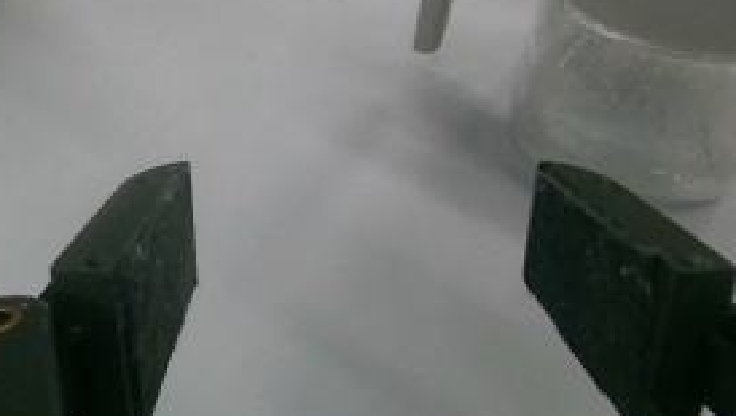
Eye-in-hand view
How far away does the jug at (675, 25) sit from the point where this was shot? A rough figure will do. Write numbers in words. Fourteen centimetres.
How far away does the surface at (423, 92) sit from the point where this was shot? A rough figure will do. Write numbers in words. Twenty-two centimetres.
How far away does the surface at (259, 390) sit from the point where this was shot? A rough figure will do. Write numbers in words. Seventeen centimetres.
